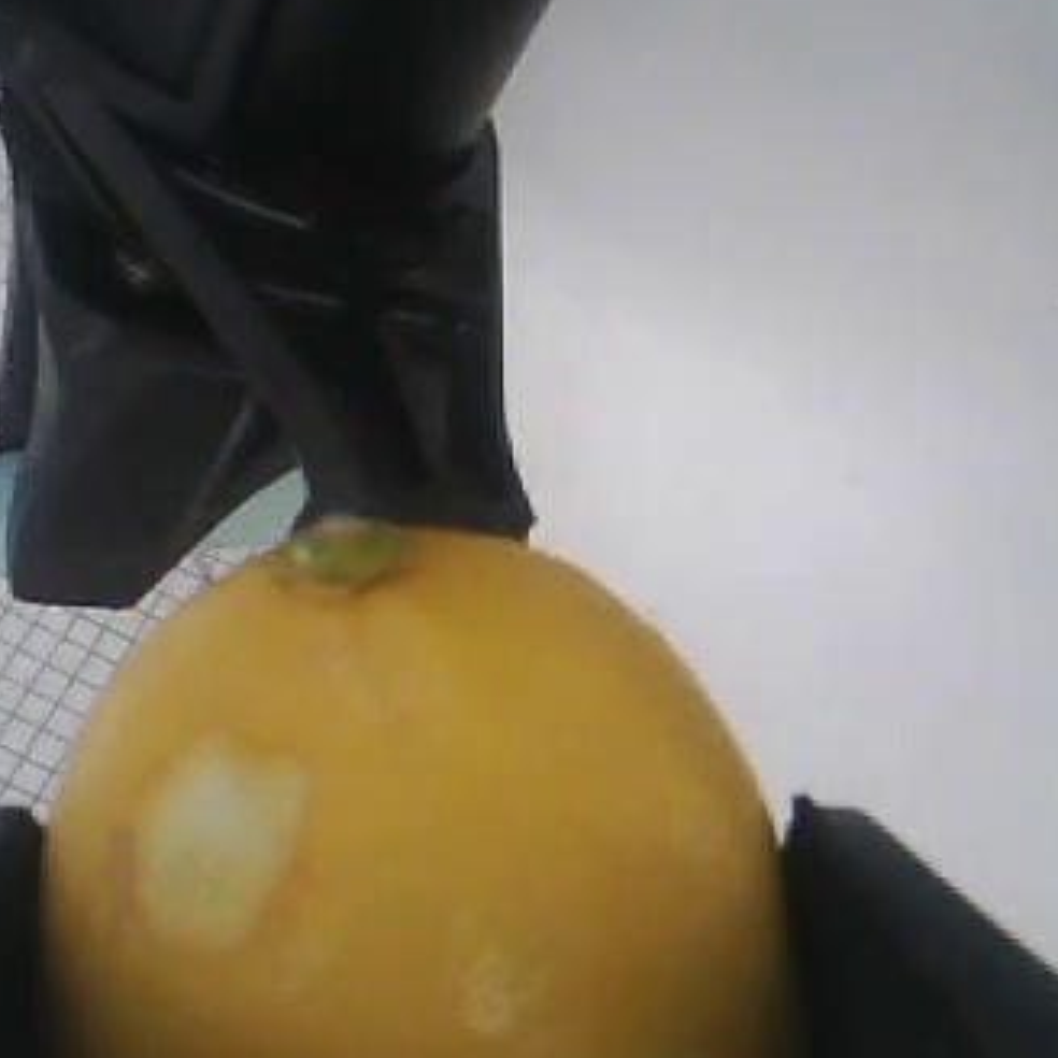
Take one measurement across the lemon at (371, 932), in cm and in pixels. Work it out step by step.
Physical size ≈ 4.7 cm
Endpoints: (49, 932), (782, 932)
Apparent size = 782 - 49 = 733 px
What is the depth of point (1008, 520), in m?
0.439
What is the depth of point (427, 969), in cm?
9.0
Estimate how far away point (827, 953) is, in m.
0.104
